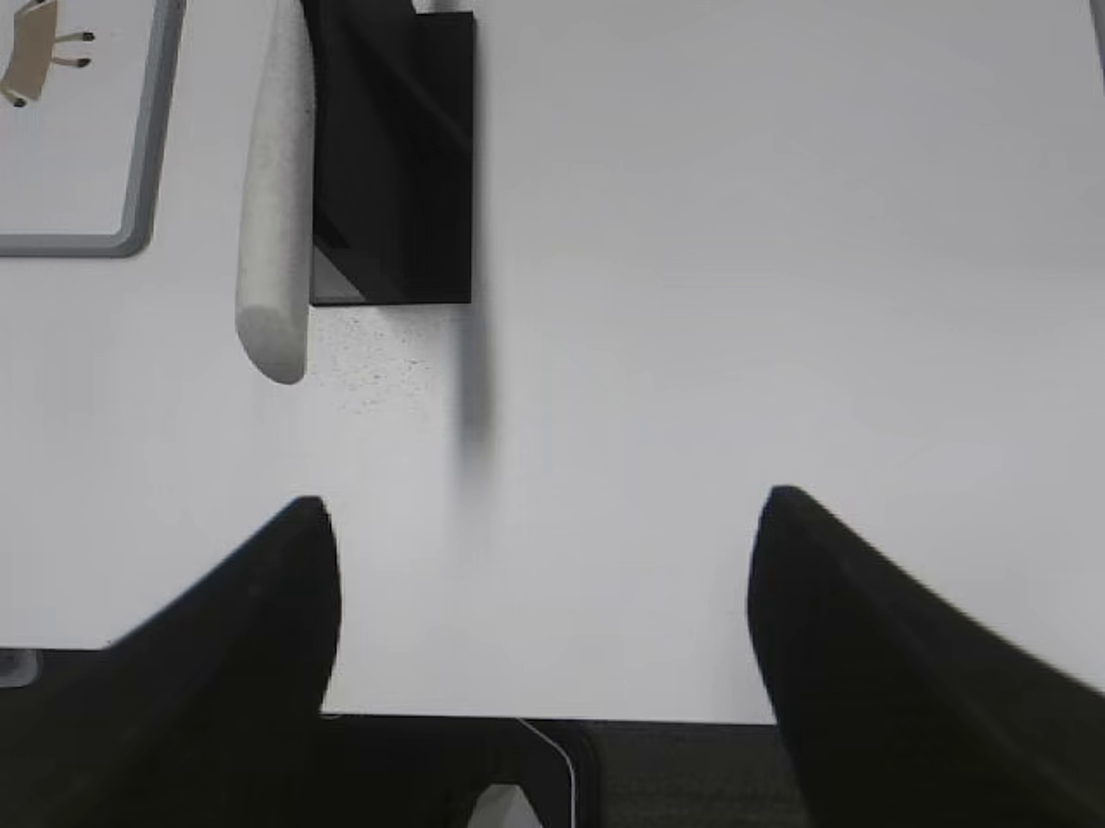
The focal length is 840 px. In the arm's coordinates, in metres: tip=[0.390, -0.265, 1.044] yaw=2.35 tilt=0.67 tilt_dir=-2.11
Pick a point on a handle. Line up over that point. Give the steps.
Handle: pixel (275, 192)
Spot straight below the gripper: (654, 567)
Offset right in the picture ≈ -0.104 m
Offset up in the picture ≈ 0.114 m
Picture right, in the arm's axes = (cos(yaw), sin(yaw)) = (cos(2.35), sin(2.35)) = (-0.703, 0.711)
Picture up, in the arm's axes = (-sin(yaw), cos(yaw)) = (-0.711, -0.703)
Move = offset right × picture right + offset up × picture up = -0.104 × (-0.703, 0.711) + 0.114 × (-0.711, -0.703) = (-0.008, -0.154) m
Goal = tip + move = (0.390, -0.265) + (-0.008, -0.154) = (0.382, -0.419) m
Distance to move = √((-0.008)² + (-0.154)²) = 0.154 m
Lined up already (within 0.02 m)? 0.154 ≥ 0.02, so no
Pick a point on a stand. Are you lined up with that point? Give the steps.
Stand: pixel (406, 192)
Spot straight below the gripper: (654, 567)
Offset right in the picture ≈ -0.106 m
Offset up in the picture ≈ 0.171 m
Picture right, in the arm's axes = (cos(yaw), sin(yaw)) = (cos(2.35), sin(2.35)) = (-0.703, 0.711)
Picture up, in the arm's axes = (-sin(yaw), cos(yaw)) = (-0.711, -0.703)
Move = offset right × picture right + offset up × picture up = -0.106 × (-0.703, 0.711) + 0.171 × (-0.711, -0.703) = (-0.047, -0.196) m
Goal = tip + move = (0.390, -0.265) + (-0.047, -0.196) = (0.343, -0.461) m
Distance to move = √((-0.047)² + (-0.196)²) = 0.202 m
Lined up (within 0.02 m)? 0.202 ≥ 0.02, so no
